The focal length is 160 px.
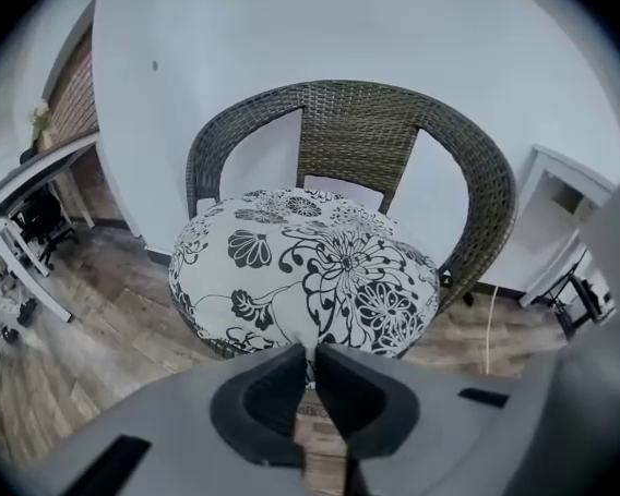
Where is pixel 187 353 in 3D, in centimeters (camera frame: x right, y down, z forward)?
(-42.4, 35.9, 41.9)

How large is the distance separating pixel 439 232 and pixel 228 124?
74.4cm

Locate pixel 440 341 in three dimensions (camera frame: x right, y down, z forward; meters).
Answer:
(0.564, 0.392, 0.534)

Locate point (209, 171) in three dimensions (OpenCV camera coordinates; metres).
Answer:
(-0.202, -0.158, 0.288)

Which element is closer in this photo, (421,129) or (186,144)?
(421,129)

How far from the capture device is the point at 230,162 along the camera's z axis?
428mm

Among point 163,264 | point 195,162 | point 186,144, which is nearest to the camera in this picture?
point 195,162

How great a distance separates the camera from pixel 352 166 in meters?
0.384

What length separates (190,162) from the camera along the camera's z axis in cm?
25.4

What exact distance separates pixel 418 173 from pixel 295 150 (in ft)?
1.216

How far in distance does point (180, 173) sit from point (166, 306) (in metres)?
0.524

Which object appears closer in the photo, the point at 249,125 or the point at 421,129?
the point at 421,129

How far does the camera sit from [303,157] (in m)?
0.403

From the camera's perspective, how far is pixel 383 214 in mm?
392

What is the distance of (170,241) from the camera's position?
566mm

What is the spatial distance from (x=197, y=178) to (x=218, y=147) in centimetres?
9.0

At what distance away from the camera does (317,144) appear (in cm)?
38.3

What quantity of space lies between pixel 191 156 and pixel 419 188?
60.6 centimetres

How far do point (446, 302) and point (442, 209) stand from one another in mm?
487

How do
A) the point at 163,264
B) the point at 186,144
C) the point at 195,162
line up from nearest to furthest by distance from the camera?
the point at 195,162 → the point at 186,144 → the point at 163,264

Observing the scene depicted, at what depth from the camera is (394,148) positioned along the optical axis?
12.83 inches

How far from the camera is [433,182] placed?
1.440 ft
